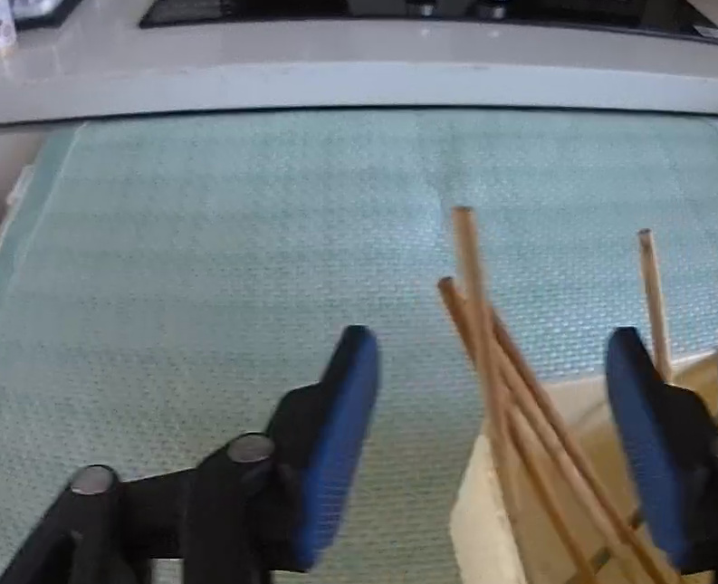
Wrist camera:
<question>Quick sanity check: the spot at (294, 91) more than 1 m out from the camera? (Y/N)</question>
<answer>N</answer>
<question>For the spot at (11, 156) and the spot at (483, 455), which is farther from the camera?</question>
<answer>The spot at (11, 156)</answer>
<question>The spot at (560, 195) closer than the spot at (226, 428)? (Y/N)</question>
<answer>N</answer>
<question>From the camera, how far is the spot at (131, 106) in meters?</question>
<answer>0.511 m</answer>
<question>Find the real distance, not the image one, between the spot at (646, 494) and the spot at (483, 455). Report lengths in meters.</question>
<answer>0.118 m</answer>
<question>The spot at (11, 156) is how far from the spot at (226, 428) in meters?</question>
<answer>0.462 m</answer>
